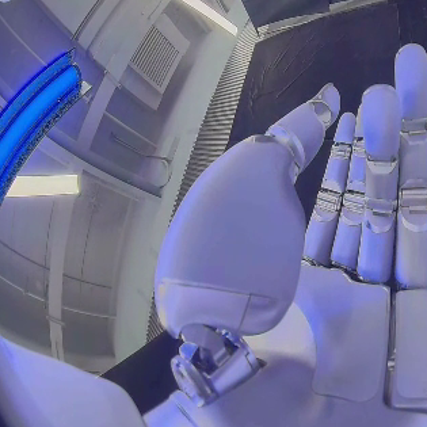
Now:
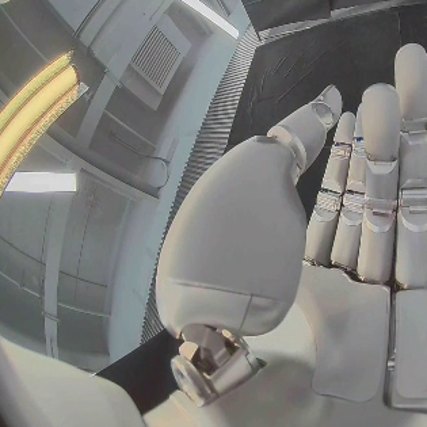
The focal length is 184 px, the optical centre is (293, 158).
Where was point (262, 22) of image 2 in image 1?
[260, 17]
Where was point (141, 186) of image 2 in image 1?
[144, 186]
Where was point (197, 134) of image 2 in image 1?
[198, 132]
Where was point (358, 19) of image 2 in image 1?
[357, 12]
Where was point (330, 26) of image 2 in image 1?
[328, 20]
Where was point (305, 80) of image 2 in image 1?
[305, 74]
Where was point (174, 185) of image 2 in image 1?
[176, 183]
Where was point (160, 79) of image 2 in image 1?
[160, 78]
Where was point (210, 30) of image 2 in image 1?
[209, 28]
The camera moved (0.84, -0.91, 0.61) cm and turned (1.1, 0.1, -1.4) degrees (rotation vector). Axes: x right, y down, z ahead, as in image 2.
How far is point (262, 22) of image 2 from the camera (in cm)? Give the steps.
Match in image 1: (260, 17)
Lens distortion: too large to triangulate
Depth by eye ≈ 127.6 cm
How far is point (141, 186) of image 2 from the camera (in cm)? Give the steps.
Match in image 1: (144, 186)
Lens distortion: too large to triangulate
Depth by eye ≈ 129.0 cm
